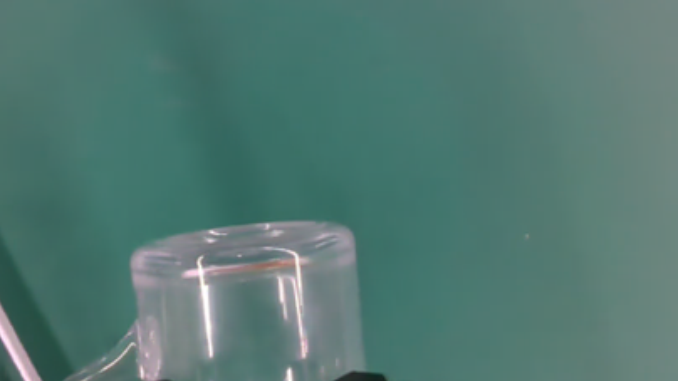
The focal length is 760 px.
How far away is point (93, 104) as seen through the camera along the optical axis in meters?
0.327

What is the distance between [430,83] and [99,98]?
0.500 ft

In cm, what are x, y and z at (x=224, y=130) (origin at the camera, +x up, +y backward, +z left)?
(2.8, -34.2, 5.2)

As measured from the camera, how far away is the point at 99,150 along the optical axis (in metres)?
0.330

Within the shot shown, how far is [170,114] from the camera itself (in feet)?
1.101

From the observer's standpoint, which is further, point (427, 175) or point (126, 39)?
point (427, 175)

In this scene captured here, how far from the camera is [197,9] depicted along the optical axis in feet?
1.092

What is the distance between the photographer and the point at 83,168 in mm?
329

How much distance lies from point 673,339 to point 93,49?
0.319 m

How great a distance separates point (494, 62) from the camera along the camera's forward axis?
36.7 cm

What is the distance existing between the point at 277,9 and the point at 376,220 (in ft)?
0.356

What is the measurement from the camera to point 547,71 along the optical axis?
0.373 metres

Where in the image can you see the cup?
(249, 314)

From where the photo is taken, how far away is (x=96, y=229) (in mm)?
334

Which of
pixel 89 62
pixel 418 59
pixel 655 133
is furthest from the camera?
pixel 655 133

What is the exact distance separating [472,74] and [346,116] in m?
0.063

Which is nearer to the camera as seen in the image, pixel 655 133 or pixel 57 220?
pixel 57 220

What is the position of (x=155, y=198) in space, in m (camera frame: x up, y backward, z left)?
(-0.004, -0.338, 0.083)
